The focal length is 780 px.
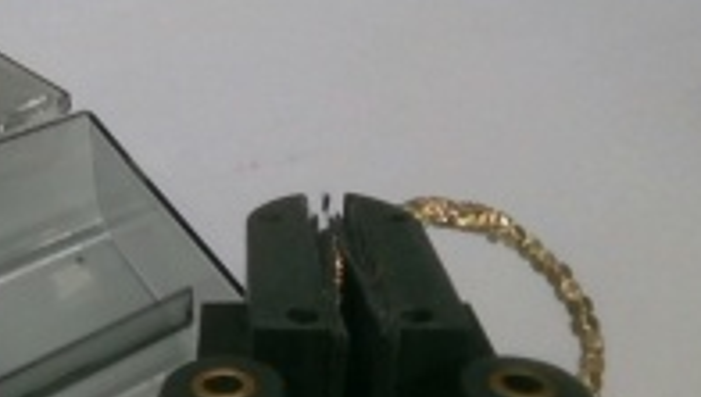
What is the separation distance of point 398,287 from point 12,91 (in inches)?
7.75

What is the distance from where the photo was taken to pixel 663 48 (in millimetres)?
387

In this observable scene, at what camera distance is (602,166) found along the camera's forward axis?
1.028ft

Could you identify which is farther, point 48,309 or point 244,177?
point 244,177

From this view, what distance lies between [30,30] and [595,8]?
0.893 ft

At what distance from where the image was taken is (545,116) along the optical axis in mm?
332

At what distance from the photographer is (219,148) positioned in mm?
287

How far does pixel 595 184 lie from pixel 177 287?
16.9 centimetres

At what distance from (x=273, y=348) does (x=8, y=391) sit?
130 mm

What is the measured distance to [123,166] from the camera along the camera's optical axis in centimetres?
21.0

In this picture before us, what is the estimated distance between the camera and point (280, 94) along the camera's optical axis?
317mm

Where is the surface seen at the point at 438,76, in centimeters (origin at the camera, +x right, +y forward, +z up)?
(3.6, 34.3, 5.2)

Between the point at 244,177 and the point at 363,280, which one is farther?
the point at 244,177

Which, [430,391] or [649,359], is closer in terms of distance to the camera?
[430,391]

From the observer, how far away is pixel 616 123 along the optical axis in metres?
0.336

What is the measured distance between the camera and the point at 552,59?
0.365 metres

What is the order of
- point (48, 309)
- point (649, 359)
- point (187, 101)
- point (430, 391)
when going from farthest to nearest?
point (187, 101) > point (649, 359) > point (48, 309) > point (430, 391)

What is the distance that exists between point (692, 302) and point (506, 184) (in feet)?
0.237

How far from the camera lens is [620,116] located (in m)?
0.339

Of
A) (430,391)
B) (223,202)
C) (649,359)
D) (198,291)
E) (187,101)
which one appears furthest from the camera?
(187,101)

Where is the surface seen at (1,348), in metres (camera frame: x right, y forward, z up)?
(-0.099, 0.208, -0.043)

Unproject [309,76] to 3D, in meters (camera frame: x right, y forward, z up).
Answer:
(-0.018, 0.329, 0.051)
